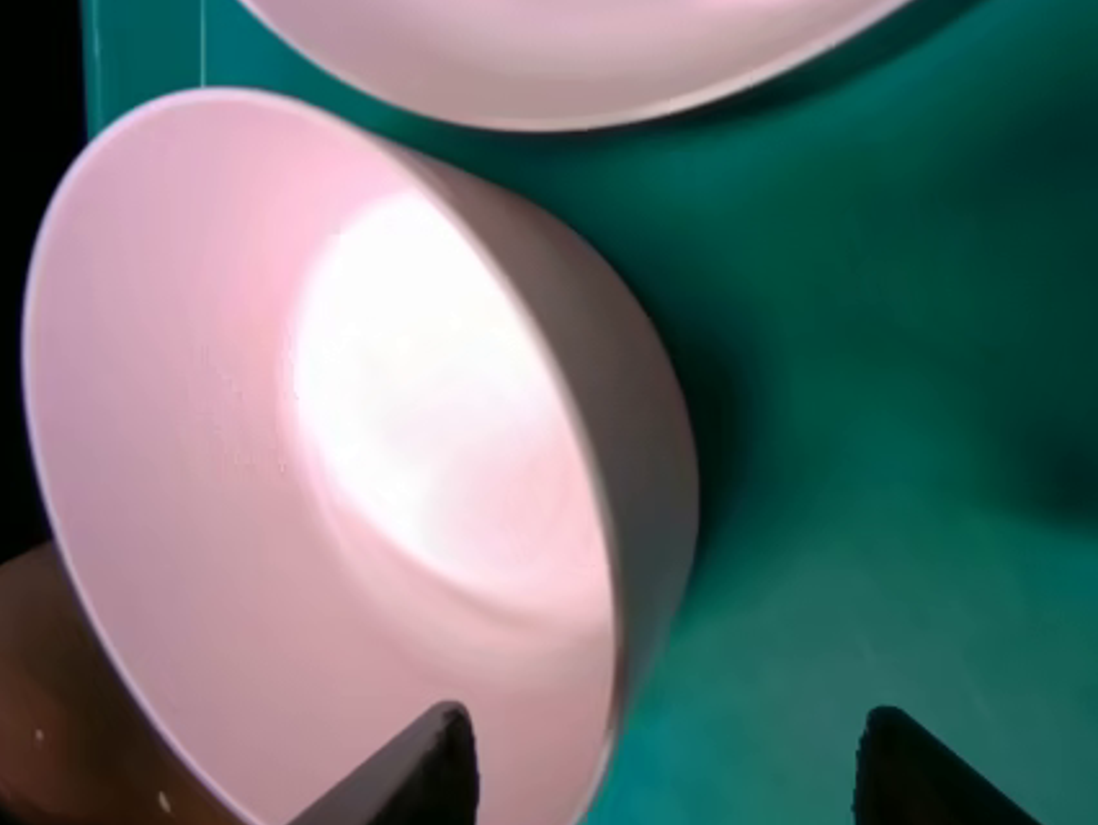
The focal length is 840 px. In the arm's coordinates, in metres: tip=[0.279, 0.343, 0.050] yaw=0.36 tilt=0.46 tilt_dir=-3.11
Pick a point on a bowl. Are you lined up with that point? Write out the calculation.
Bowl: pixel (356, 413)
Where the gripper would land: (797, 576)
Error right in the picture ≈ -0.092 m
Error up in the picture ≈ 0.020 m
Picture right, in the arm's axes = (cos(yaw), sin(yaw)) = (cos(0.36), sin(0.36)) = (0.936, 0.352)
Picture up, in the arm's axes = (-sin(yaw), cos(yaw)) = (-0.352, 0.936)
Move = error right × picture right + error up × picture up = -0.092 × (0.936, 0.352) + 0.020 × (-0.352, 0.936) = (-0.093, -0.014) m
New position = tip + move = (0.279, 0.343) + (-0.093, -0.014) = (0.186, 0.329) m
Distance to move = √((-0.093)² + (-0.014)²) = 0.094 m
Lined up (within 0.02 m)? 0.094 ≥ 0.02, so no
